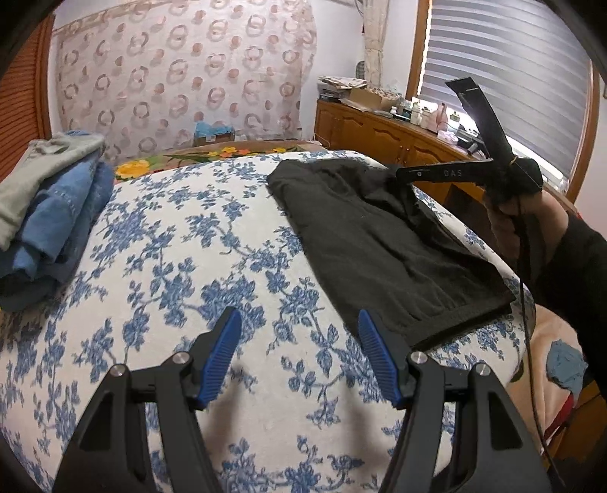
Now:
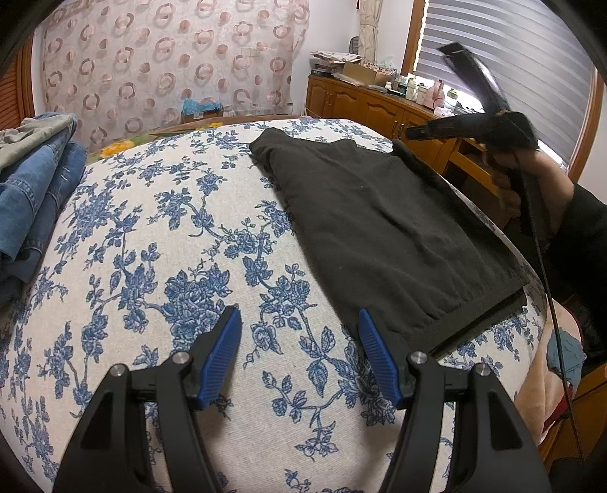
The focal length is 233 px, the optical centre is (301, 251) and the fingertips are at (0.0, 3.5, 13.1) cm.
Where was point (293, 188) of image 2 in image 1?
[304, 218]
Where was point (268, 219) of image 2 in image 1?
[285, 241]
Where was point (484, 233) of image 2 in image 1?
[470, 259]
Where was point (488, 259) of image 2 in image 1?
[473, 279]
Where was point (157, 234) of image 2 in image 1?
[191, 250]
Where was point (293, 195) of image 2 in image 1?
[304, 224]
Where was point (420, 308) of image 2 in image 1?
[407, 312]
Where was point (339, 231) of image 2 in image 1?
[343, 254]
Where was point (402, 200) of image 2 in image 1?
[398, 229]
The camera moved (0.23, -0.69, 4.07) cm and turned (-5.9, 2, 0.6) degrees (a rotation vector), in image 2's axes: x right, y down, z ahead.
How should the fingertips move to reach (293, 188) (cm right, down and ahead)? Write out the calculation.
Same point in image 1: (304, 218)
Lens distortion: small
With the camera's turn undone = (304, 218) rotated by (5.9, -2, -0.6) degrees = (295, 193)
Shift in y = 193 − 188 = 5 px, too small to triangulate
Estimated depth ≈ 18.3 cm
Right of the camera ≈ -0.7 cm
Down from the camera ≈ -5.1 cm
From the fingertips = (right, down, depth) − fingertips = (-0.7, -5.1, 18.3) − (0.0, 3.5, 13.1) = (-0.7, -8.6, 5.2) cm
Between the fingers? no
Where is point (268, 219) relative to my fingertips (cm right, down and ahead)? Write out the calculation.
Same point in image 1: (285, 241)
Lens distortion: small
With the camera's turn undone = (285, 241) rotated by (5.9, -2, -0.6) degrees = (276, 217)
Shift in x = 276 − 268 = 8 px, too small to triangulate
Estimated depth ≈ 18.2 cm
Right of the camera = (x − centre x) × depth / focal length = (268 − 301) × 18.2 / 233 = -2.6 cm
Down from the camera = (y − centre y) × depth / focal length = (219 − 251) × 18.2 / 233 = -2.5 cm
From the fingertips = (right, down, depth) − fingertips = (-2.6, -2.5, 18.2) − (0.0, 3.5, 13.1) = (-2.6, -6.0, 5.1) cm
Between the fingers? no
